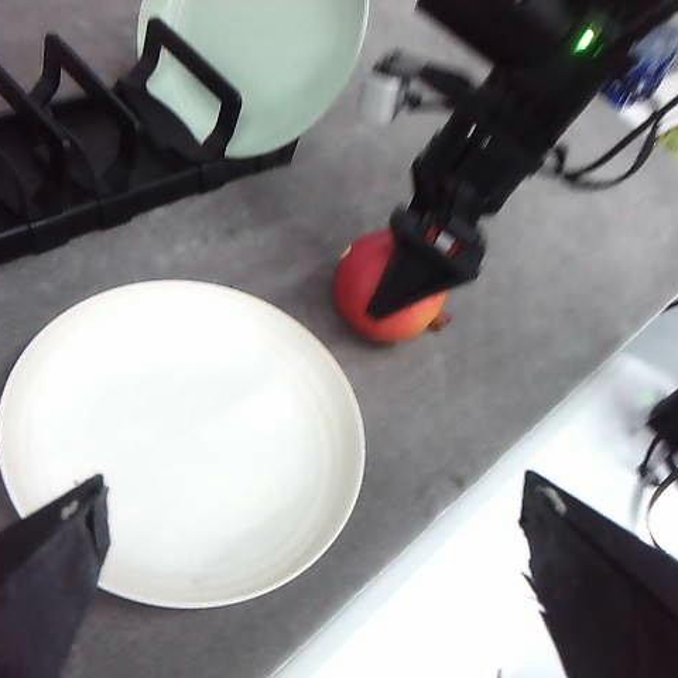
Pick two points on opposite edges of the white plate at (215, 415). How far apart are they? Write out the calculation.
Actual size ≈ 20.0 cm
Opposite edges: (53, 322), (315, 558)
Apparent size = √((315 - 53)² + (558 - 322)²) = 353 px
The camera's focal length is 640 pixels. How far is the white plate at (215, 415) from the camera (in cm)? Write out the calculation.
Depth = focal length · actual size / apparent size = 640 · 20.0 / 353 = 36.3 cm
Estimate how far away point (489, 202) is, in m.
0.395
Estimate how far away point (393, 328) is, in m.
0.449
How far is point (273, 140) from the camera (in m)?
0.500
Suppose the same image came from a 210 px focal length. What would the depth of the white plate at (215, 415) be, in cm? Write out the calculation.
Depth = focal length · actual size / apparent size = 210 · 20.0 / 353 = 11.9 cm
